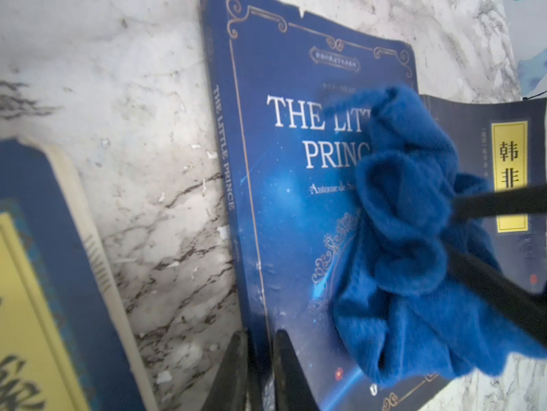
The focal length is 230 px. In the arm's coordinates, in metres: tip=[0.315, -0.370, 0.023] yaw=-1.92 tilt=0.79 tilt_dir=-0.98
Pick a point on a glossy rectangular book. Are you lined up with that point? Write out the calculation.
Glossy rectangular book: at (280, 213)
Going straight down, the gripper lands at: (254, 338)
Offset right in the image ≈ 0.010 m
Offset up in the image ≈ 0.048 m
Image right, in the arm's axes = (cos(yaw), sin(yaw)) = (cos(-1.92), sin(-1.92)) = (-0.342, -0.940)
Image up, in the arm's axes = (-sin(yaw), cos(yaw)) = (0.940, -0.342)
Move = offset right × image right + offset up × image up = 0.010 × (-0.342, -0.940) + 0.048 × (0.940, -0.342) = (0.042, -0.026) m
Goal = tip + move = (0.315, -0.370) + (0.042, -0.026) = (0.357, -0.396) m
Length of the move = √(0.042² + (-0.026)²) = 0.049 m
Lined up (within 0.02 m)? 0.049 ≥ 0.02, so no
